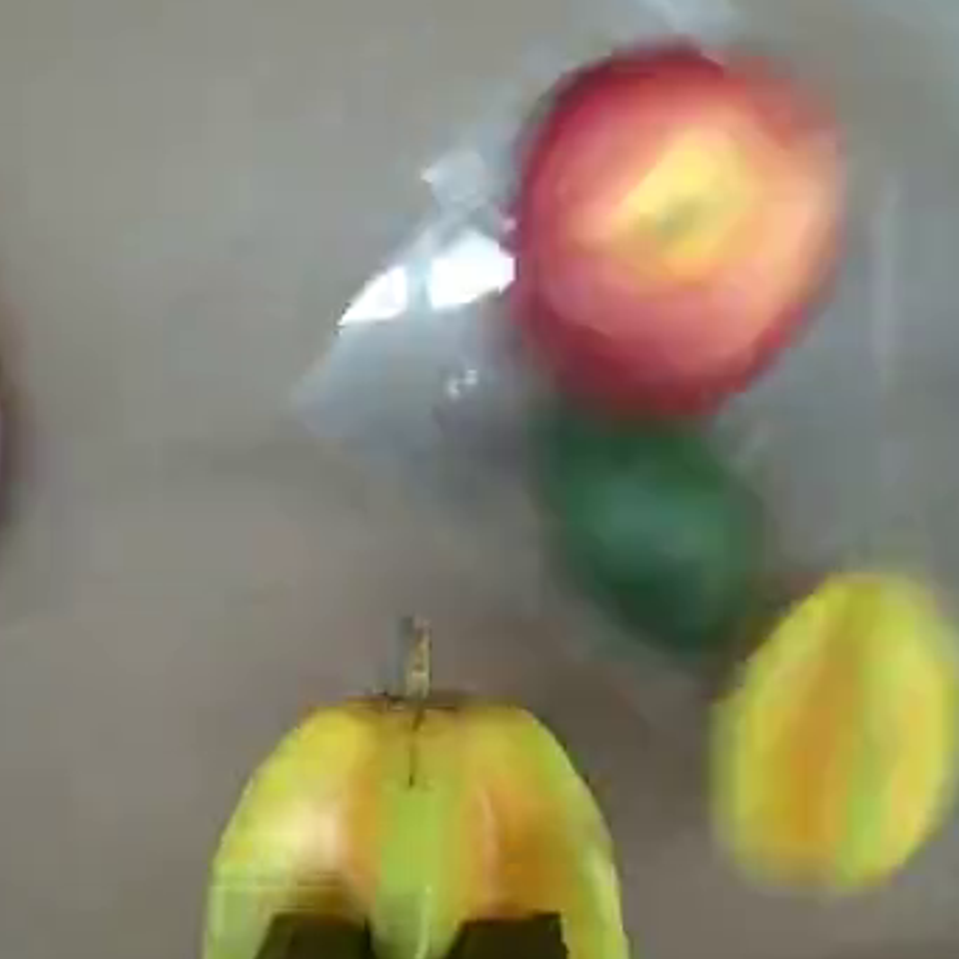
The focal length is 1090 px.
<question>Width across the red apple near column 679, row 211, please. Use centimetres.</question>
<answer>Maybe 7 cm.</answer>
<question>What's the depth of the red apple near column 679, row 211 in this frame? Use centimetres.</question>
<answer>Somewhere near 22 cm.</answer>
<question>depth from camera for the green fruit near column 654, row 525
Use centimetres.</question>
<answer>Maybe 31 cm.</answer>
